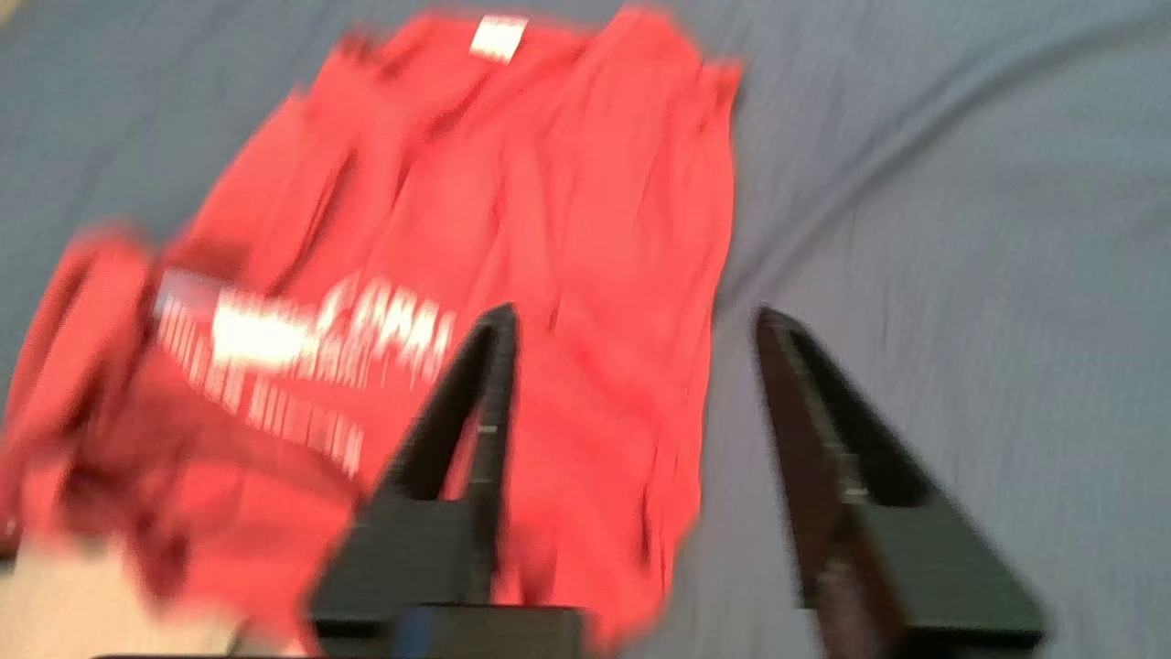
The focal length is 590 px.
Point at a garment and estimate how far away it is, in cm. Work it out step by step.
Location: (461, 181)
Edges: (42, 303), (709, 337)
Span in pixels = sqrt((709 - 42)^2 + (337 - 303)^2) = 668 px
Actual span ≈ 33.7 cm
Depth = focal length * actual span / span in pixels = 590 * 33.7 / 668 = 29.8 cm
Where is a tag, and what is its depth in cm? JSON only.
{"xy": [501, 28], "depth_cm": 35.2}
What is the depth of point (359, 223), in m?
0.310
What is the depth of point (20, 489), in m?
0.270
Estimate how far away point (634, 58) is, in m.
0.322
